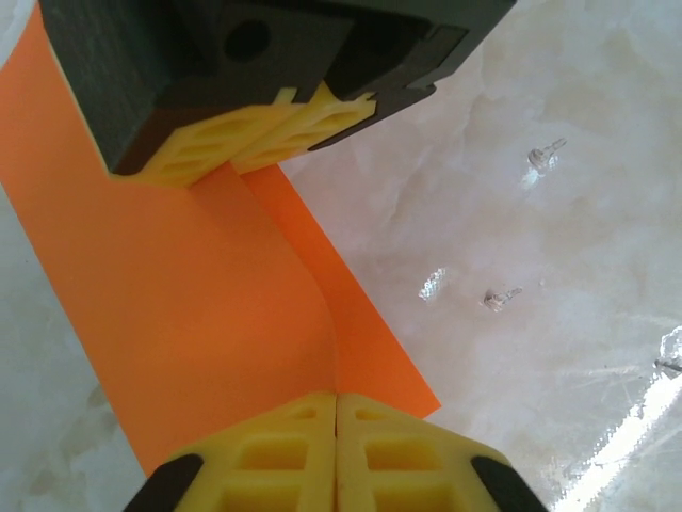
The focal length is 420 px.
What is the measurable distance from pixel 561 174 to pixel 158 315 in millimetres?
142

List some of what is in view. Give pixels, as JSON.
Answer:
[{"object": "paper", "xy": [182, 309]}]

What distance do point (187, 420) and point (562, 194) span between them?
0.471 ft

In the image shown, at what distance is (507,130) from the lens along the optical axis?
5.80 inches

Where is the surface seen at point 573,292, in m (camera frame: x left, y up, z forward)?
(-0.078, -0.011, 0.136)

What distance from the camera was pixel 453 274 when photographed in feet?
0.465

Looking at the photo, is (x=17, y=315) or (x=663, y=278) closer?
(x=663, y=278)

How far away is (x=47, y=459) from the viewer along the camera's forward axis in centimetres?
14.8

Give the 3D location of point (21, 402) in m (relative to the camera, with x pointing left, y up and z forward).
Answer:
(0.115, -0.052, 0.152)

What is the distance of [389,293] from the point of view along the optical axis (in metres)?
0.143

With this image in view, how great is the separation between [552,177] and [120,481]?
0.182m

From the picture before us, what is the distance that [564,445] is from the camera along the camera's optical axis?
0.129 m

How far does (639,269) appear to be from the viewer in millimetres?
135

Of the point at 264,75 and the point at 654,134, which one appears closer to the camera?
the point at 264,75

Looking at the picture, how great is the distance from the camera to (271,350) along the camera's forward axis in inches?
4.60

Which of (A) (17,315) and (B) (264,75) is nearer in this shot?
(B) (264,75)

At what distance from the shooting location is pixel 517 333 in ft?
0.447

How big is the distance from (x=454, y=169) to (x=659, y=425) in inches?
4.03
